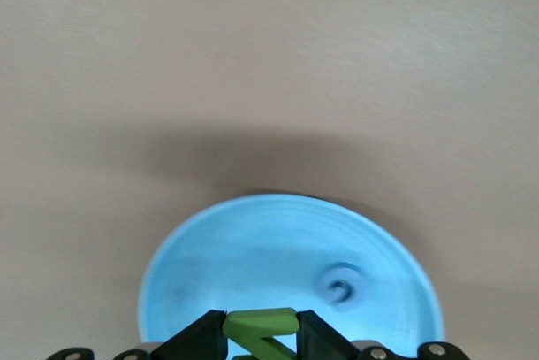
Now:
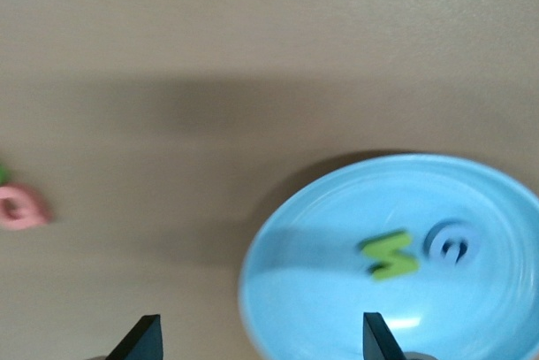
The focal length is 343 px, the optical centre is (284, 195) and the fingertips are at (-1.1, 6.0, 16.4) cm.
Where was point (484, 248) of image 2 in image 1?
[371, 293]
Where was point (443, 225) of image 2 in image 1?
[334, 266]
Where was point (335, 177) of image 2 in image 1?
[230, 207]
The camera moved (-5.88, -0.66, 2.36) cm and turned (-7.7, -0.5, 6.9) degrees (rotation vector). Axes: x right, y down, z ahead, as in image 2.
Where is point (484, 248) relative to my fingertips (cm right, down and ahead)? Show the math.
In image 1: (371, 293)
Lens distortion: small
Corrected for the turn = (371, 293) rotated by (7.7, 0.5, -6.9) degrees = (380, 234)
Parallax in x = 380 - 484 = -104 px
Pixels from centre = 380 - 284 = 96 px
Depth = (focal length * move right - pixels from centre * move ahead) / parallax = (343 * (-5.88) - 96 * 2.36) / (-104) = (-2016.84 - 226.56) / (-104) = -2243.4 / (-104) = 21.6 cm
Right of the camera = (x - centre x) * depth / focal length = (484 - 284) * 21.6 / 343 = 12.6 cm
Down from the camera = (y - centre y) * depth / focal length = (248 - 195) * 21.6 / 343 = 3.3 cm
From the fingertips = (right, down, depth) - fingertips = (12.6, 3.3, 21.6) - (-1.1, 6.0, 16.4) = (13.7, -2.7, 5.2) cm
Between the fingers? no
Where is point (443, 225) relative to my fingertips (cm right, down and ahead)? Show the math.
In image 1: (334, 266)
Lens distortion: small
Corrected for the turn = (334, 266) rotated by (7.7, 0.5, -6.9) degrees = (341, 213)
Parallax in x = 341 - 443 = -102 px
Pixels from centre = 341 - 284 = 57 px
Depth = (focal length * move right - pixels from centre * move ahead) / parallax = (343 * (-5.88) - 57 * 2.36) / (-102) = (-2016.84 - 134.52) / (-102) = -2151.36 / (-102) = 21.1 cm
Right of the camera = (x - centre x) * depth / focal length = (443 - 284) * 21.1 / 343 = 9.8 cm
Down from the camera = (y - centre y) * depth / focal length = (225 - 195) * 21.1 / 343 = 1.8 cm
From the fingertips = (right, down, depth) - fingertips = (9.8, 1.8, 21.1) - (-1.1, 6.0, 16.4) = (10.9, -4.2, 4.7) cm
Between the fingers? no
